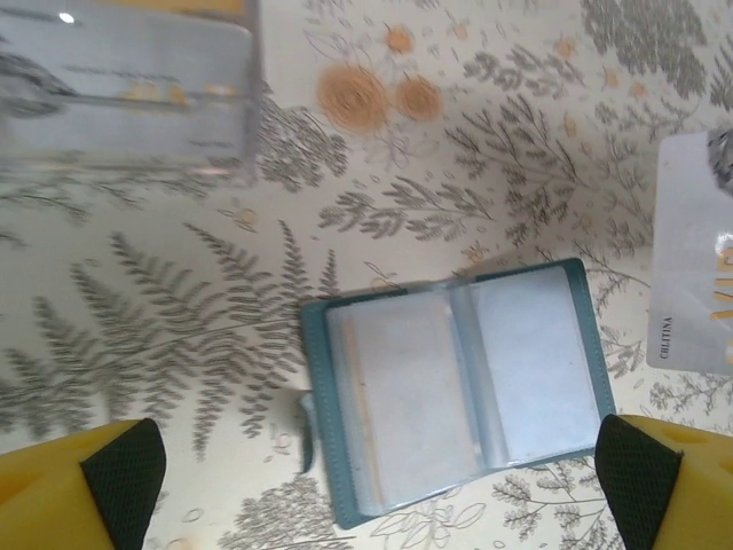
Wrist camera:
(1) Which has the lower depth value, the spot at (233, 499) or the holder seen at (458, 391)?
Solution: The spot at (233, 499) is nearer.
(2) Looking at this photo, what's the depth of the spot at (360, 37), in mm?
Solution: Roughly 255 millimetres.
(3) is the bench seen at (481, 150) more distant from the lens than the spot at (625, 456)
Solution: yes
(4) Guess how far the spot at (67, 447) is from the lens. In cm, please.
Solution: It's 7.7 centimetres away.
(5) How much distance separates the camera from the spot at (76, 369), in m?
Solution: That's 0.175 metres.
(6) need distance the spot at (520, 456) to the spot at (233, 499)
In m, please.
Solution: Best guess: 0.141 metres.
